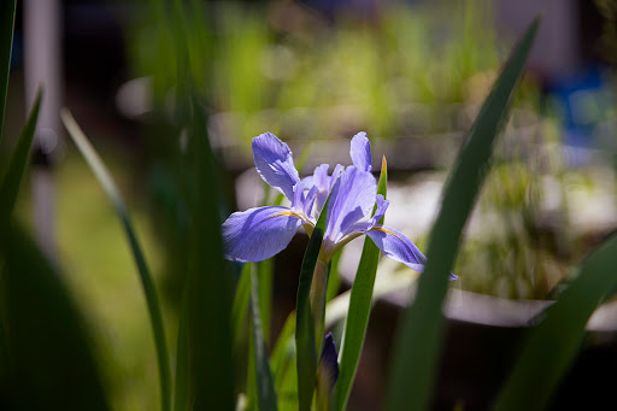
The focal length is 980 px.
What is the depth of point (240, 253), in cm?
44.9
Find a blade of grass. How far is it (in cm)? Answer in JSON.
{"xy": [206, 275], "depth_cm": 39.2}
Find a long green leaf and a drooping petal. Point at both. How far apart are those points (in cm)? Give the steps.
Long green leaf: pixel (445, 244), depth: about 43.6 cm
Drooping petal: pixel (399, 247), depth: about 46.4 cm
Gap across the image: about 1.8 cm
Depth gap = 46.4 - 43.6 = 2.8 cm
Distance = sqrt(gap across the image^2 + depth gap^2) = sqrt(1.8^2 + 2.8^2) = 3.3 cm
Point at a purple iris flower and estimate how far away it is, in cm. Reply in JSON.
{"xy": [310, 203], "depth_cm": 47.3}
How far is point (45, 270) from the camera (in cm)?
36.6
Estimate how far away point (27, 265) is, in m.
0.363
